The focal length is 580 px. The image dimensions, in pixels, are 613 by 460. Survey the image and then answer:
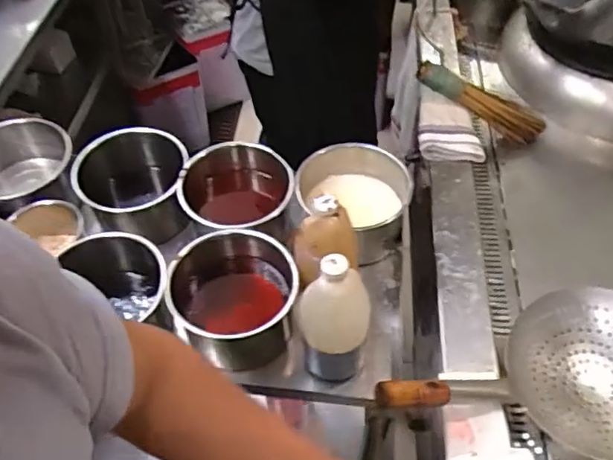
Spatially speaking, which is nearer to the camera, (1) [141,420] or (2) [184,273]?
(1) [141,420]

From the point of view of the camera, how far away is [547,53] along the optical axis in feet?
4.144

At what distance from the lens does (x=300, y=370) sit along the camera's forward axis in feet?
2.759

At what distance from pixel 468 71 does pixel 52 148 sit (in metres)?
0.935

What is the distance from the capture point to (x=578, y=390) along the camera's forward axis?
0.844 metres

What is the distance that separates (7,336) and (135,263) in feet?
2.143

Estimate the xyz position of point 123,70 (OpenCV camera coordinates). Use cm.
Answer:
(-56.7, -49.5, 180.4)

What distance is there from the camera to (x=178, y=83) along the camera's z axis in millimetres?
1894

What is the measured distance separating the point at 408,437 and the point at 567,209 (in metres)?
0.566

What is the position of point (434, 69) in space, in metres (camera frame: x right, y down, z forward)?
(0.251, -0.313, 1.136)

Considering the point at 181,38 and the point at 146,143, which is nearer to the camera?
the point at 146,143

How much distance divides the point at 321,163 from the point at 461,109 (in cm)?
38.0

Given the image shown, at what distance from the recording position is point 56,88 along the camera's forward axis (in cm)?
163.0

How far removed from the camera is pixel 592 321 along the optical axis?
885 millimetres

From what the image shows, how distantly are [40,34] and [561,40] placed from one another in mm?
1286

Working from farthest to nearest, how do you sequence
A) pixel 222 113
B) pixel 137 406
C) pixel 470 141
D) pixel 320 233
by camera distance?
pixel 222 113
pixel 470 141
pixel 320 233
pixel 137 406

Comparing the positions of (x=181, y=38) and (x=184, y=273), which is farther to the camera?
(x=181, y=38)

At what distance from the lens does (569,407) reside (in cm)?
82.2

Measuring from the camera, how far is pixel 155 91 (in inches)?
72.55

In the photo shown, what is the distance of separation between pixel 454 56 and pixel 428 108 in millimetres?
222

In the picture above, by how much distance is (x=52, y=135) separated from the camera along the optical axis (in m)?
1.025

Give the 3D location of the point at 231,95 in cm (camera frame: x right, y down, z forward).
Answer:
(-29.2, -52.4, 227.0)

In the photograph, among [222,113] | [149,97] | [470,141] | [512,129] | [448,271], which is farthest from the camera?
[222,113]
